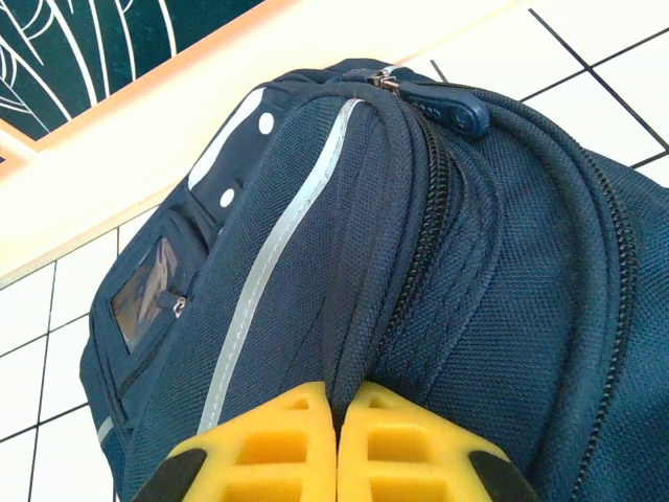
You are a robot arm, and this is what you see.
From the look of it, the spot at pixel (66,54) is 36.0 cm from the camera.
From the look of it, the spot at pixel (536,95) is 34.8 cm from the camera.
From the look of it, the spot at pixel (340,133) is 10.9 cm from the camera.
From the look of it, the spot at pixel (633,84) is 31.8 cm from the camera.
From the look of it, the spot at pixel (158,111) is 42.0 cm from the camera.
From the look of it, the spot at pixel (609,41) is 34.3 cm from the camera.
The straight-line distance between the spot at pixel (66,54) and the spot at pixel (336,412) is 42.1 cm.
The scene depth at the spot at pixel (336,412) is 7.8 cm.
